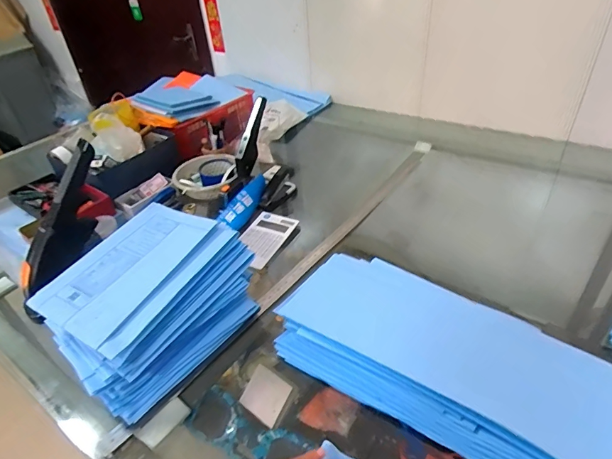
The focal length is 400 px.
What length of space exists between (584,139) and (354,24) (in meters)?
0.869

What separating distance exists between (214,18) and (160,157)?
2.790 ft

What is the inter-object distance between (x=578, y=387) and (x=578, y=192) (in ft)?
3.235

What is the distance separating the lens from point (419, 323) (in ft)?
2.660

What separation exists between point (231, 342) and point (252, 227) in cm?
32.3

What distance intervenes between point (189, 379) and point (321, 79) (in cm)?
127.7

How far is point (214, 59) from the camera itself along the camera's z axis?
1879 millimetres

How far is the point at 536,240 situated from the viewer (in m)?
1.614

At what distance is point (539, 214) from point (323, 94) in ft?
3.144

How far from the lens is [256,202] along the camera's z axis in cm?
105.5

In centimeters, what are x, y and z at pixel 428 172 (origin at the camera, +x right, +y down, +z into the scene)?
(51.2, -23.9, 169.1)

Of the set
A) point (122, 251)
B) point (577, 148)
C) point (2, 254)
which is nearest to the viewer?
point (122, 251)

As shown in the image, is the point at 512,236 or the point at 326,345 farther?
the point at 512,236

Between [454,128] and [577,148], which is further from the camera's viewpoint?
[454,128]

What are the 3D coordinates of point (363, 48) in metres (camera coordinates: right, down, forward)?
(0.217, -0.679, 1.521)

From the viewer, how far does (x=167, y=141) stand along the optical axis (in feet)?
4.033

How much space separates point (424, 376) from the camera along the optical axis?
0.797 meters

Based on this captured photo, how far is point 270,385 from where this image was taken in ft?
4.740

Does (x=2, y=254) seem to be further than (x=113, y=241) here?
Yes

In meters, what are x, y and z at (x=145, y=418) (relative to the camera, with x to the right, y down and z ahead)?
(-0.257, 0.303, 0.649)

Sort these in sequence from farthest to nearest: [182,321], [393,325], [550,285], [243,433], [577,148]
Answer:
[550,285] > [243,433] > [577,148] > [393,325] > [182,321]

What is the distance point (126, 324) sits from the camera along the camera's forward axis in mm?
627

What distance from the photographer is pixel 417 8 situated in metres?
1.329
